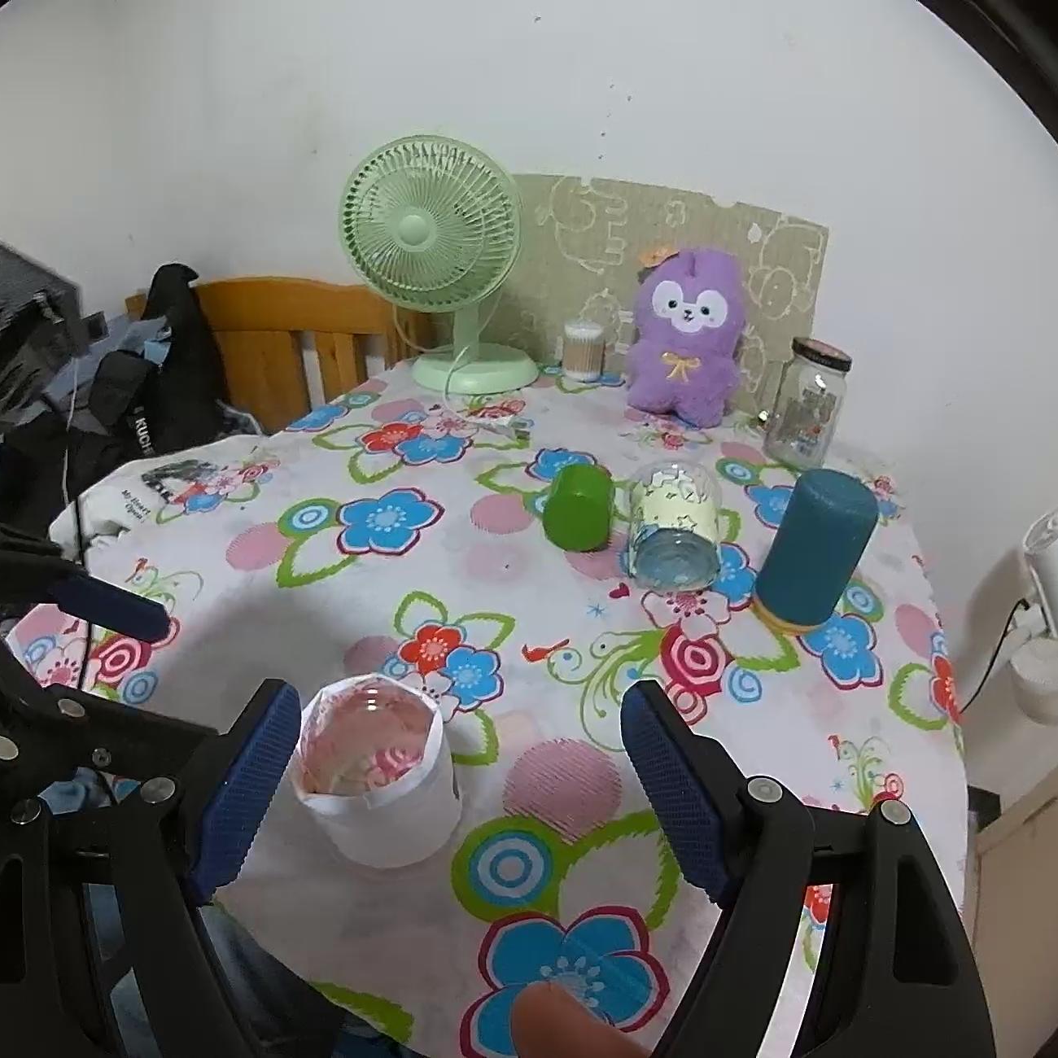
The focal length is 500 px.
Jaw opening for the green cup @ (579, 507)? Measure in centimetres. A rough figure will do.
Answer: ~5 centimetres.
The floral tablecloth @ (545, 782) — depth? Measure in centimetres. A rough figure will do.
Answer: ~23 centimetres.
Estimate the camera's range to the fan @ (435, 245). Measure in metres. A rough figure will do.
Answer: ~0.46 metres.
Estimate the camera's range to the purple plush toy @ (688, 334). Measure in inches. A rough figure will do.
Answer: ~19 inches.
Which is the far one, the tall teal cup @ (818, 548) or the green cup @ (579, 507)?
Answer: The green cup.
